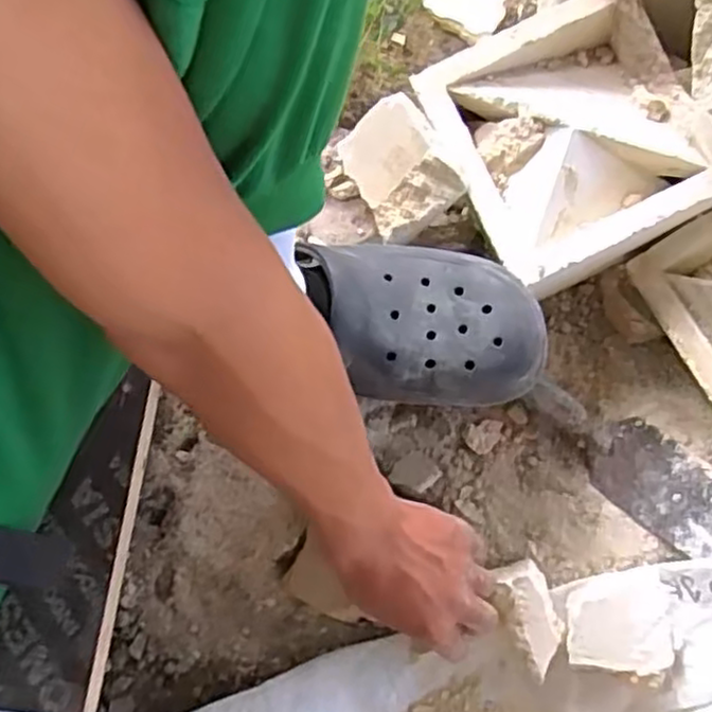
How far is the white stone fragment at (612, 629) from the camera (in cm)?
56.8
